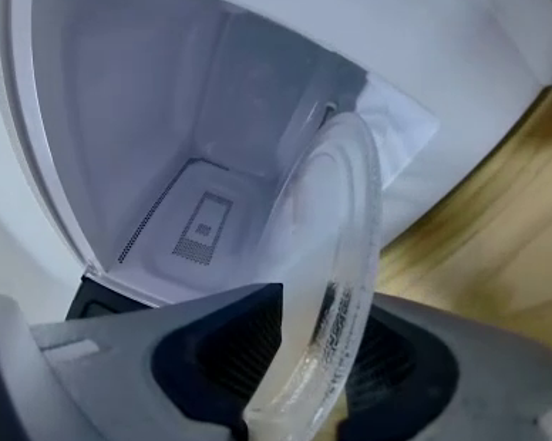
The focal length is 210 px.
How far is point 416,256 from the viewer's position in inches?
4.47

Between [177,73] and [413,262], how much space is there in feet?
1.134

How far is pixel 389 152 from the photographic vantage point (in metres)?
0.083

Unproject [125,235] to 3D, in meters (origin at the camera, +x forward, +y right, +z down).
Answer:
(0.261, -0.194, 0.024)

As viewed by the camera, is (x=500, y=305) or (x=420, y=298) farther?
(x=420, y=298)

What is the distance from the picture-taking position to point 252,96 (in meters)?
0.313

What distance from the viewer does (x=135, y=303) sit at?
0.245 metres

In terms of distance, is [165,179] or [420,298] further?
[165,179]

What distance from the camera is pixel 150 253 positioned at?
0.923 ft

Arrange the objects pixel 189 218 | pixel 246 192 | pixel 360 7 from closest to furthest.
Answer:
pixel 360 7
pixel 189 218
pixel 246 192

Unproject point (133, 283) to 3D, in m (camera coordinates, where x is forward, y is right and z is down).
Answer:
(0.248, -0.175, 0.081)

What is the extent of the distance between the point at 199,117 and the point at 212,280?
26.6cm

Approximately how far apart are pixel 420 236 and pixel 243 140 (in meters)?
0.339

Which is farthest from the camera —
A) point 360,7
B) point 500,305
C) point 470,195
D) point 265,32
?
point 265,32

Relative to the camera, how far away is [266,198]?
1.342ft

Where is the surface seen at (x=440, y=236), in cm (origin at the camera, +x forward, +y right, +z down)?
(10.0, 9.0, 1.2)

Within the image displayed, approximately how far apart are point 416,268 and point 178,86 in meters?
0.355

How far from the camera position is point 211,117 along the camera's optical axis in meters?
0.344

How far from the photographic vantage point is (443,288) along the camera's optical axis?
9.2 centimetres

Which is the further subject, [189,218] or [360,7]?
[189,218]

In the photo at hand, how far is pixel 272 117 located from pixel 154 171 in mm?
208

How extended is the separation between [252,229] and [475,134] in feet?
1.097

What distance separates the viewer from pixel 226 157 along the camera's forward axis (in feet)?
1.320
